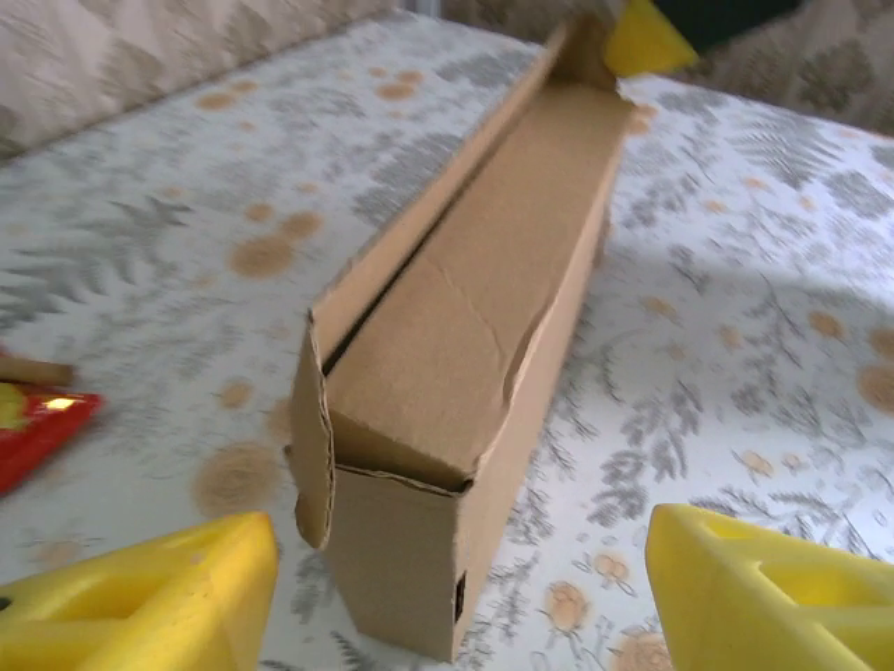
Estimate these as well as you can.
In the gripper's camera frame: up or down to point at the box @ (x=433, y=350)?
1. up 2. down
1
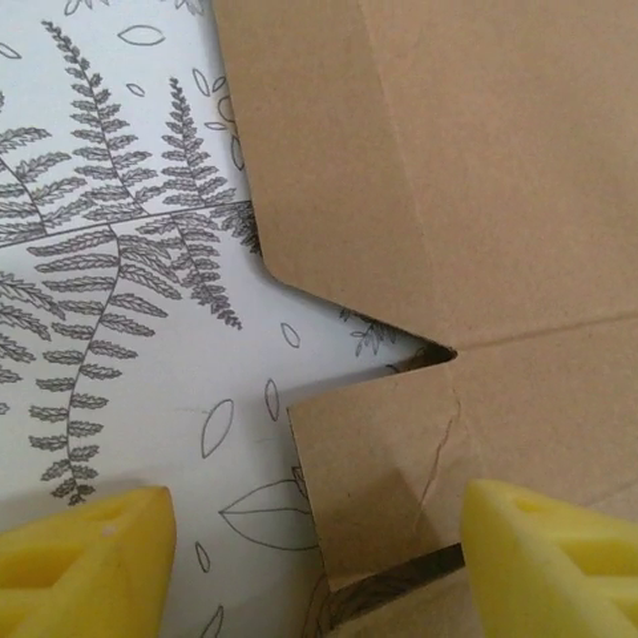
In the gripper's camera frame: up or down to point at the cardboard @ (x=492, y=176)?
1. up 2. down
1
